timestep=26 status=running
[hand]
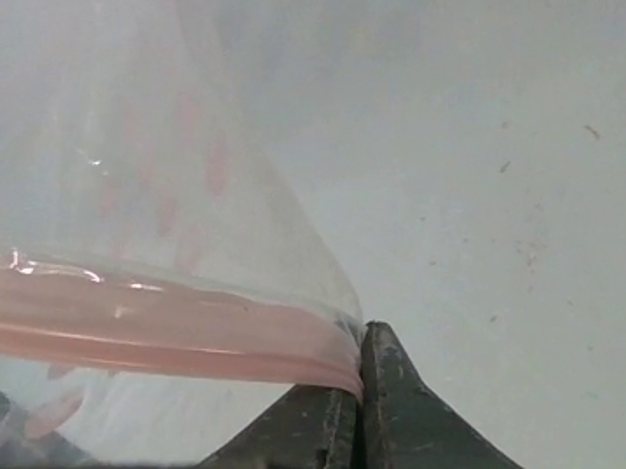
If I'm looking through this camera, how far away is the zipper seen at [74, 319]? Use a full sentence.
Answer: Along the camera's viewing axis, the zipper seen at [74, 319] is 13.1 cm out.
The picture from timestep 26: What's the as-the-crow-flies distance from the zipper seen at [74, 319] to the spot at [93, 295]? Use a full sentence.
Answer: The distance from the zipper seen at [74, 319] to the spot at [93, 295] is 0.5 cm.
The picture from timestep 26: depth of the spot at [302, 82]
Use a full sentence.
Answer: Along the camera's viewing axis, the spot at [302, 82] is 36.3 cm out.
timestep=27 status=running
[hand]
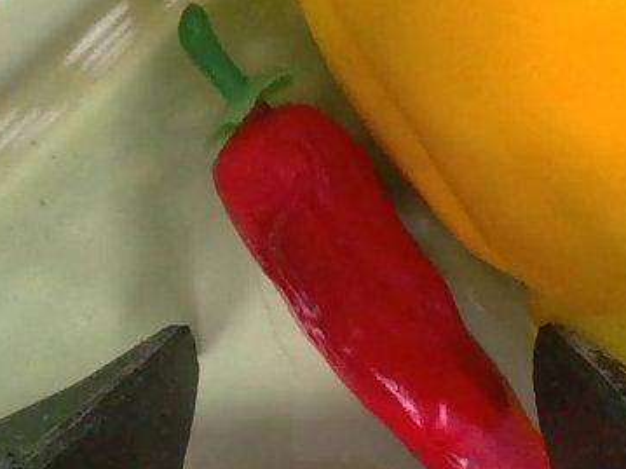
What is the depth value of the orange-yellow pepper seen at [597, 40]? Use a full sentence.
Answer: The orange-yellow pepper seen at [597, 40] appears at a camera distance of 8.9 cm.
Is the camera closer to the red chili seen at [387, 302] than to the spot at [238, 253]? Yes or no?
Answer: yes
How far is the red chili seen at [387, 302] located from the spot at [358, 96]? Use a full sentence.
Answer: The red chili seen at [387, 302] and the spot at [358, 96] are 3.5 cm apart.
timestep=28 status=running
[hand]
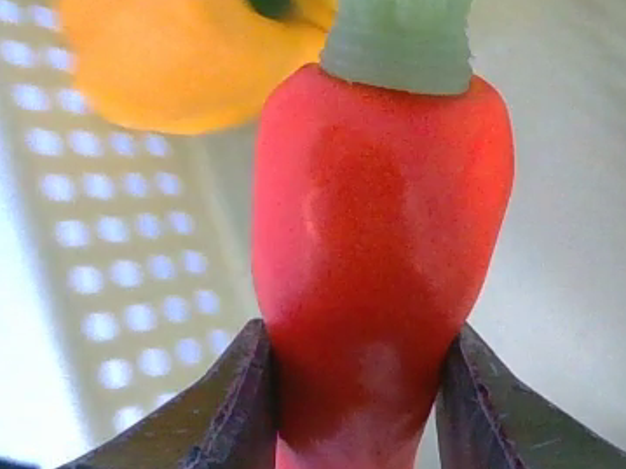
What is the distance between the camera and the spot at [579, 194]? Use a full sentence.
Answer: Relative to the camera, the spot at [579, 194] sits at a depth of 22.0 cm.
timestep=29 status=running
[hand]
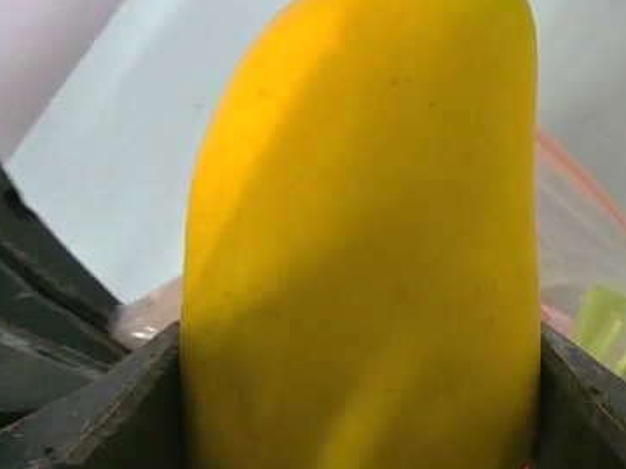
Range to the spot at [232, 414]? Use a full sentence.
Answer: In this image, the depth of the spot at [232, 414] is roughly 11.2 cm.
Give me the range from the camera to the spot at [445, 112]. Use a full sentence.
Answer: From the viewpoint of this photo, the spot at [445, 112] is 10.4 cm away.
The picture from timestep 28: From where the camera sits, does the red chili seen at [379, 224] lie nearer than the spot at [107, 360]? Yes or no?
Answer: yes
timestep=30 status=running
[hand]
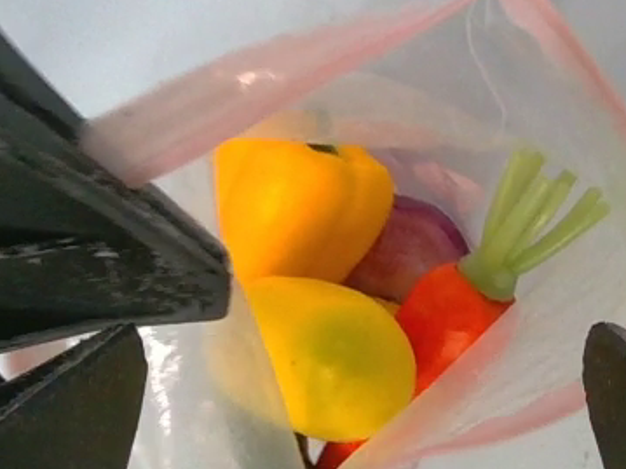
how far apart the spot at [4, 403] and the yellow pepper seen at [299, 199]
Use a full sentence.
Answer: Going straight from the spot at [4, 403] to the yellow pepper seen at [299, 199] covers 20.1 cm.
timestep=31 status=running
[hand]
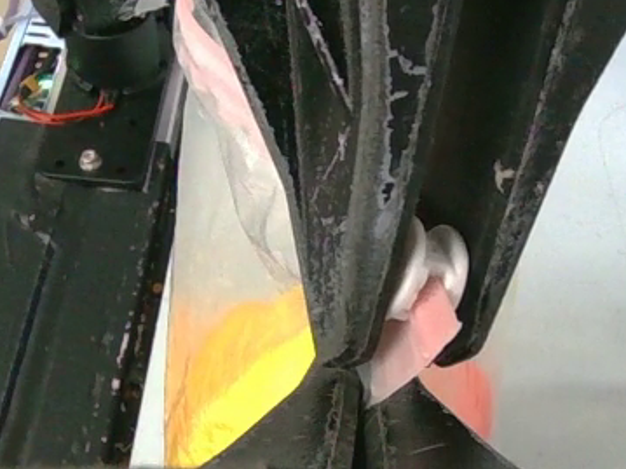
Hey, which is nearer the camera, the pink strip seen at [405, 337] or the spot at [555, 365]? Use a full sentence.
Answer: For the pink strip seen at [405, 337] versus the spot at [555, 365], closer to the camera is the pink strip seen at [405, 337].
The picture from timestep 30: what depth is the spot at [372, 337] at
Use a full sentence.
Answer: The distance between the lens and the spot at [372, 337] is 25.1 cm.
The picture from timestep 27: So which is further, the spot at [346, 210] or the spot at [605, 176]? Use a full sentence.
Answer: Between the spot at [346, 210] and the spot at [605, 176], the more distant from the lens is the spot at [346, 210].
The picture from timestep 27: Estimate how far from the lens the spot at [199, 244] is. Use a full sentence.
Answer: The distance from the camera to the spot at [199, 244] is 14.9 cm.
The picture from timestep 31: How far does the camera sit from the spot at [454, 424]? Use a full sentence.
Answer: The spot at [454, 424] has a depth from the camera of 9.1 cm.
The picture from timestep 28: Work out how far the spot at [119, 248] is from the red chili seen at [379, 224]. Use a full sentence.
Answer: The actual distance between the spot at [119, 248] and the red chili seen at [379, 224] is close to 15.9 cm.
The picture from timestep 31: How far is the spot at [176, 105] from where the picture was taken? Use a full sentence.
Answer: The range from the camera to the spot at [176, 105] is 54.6 cm.
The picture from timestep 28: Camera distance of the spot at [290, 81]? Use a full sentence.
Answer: The camera sees the spot at [290, 81] at a depth of 11.2 cm.
